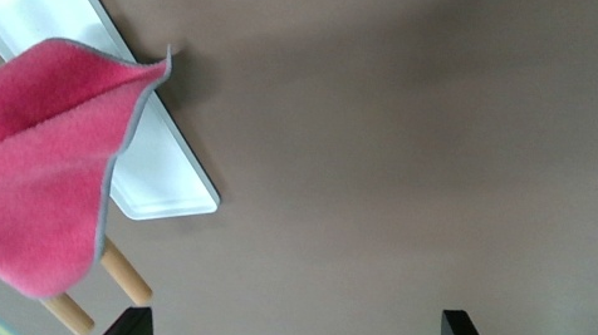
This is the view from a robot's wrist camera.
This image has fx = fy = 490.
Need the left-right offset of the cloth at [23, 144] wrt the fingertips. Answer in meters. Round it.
0.17 m to the left
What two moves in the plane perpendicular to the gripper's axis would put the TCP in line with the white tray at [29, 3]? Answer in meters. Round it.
0.21 m to the left, 0.14 m up
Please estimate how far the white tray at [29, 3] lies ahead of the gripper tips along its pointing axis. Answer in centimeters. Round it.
~20 cm
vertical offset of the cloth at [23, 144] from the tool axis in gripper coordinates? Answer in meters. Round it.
0.05 m up
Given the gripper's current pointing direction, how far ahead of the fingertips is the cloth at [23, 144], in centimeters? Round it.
~12 cm
